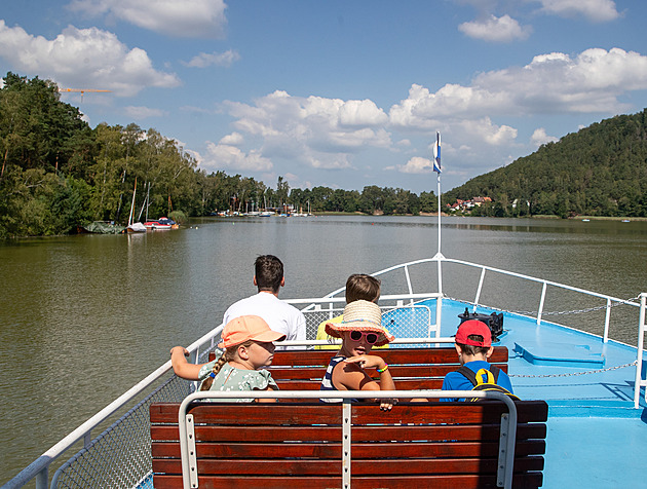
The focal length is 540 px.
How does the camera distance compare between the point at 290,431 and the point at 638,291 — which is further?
the point at 638,291

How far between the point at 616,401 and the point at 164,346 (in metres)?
10.1

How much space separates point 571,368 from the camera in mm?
7473

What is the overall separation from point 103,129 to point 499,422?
71.6 metres

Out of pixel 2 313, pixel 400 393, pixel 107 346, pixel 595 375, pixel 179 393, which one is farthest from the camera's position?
pixel 2 313

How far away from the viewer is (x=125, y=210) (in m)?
67.9

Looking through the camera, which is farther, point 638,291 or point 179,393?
point 638,291

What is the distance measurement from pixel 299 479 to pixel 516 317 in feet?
31.3

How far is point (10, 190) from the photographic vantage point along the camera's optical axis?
132 ft

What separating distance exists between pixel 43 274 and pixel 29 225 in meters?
22.3

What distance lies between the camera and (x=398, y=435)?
8.91 feet

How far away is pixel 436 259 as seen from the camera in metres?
10.2

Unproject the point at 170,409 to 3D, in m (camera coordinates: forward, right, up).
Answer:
(2.80, -0.79, -0.86)

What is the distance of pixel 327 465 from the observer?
2.76 m

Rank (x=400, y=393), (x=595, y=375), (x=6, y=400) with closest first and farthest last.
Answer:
(x=400, y=393) → (x=595, y=375) → (x=6, y=400)

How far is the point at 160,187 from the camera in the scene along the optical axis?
7519 cm

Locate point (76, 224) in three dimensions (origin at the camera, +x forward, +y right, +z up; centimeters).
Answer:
(5706, -2615, 212)

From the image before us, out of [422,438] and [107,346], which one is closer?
[422,438]

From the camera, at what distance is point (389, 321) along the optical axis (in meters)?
10.1

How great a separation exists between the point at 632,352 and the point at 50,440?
8.84 m

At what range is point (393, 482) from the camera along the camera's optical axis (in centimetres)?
278

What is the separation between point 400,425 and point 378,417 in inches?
4.4

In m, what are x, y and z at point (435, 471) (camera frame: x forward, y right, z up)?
(2.75, 0.57, -1.16)
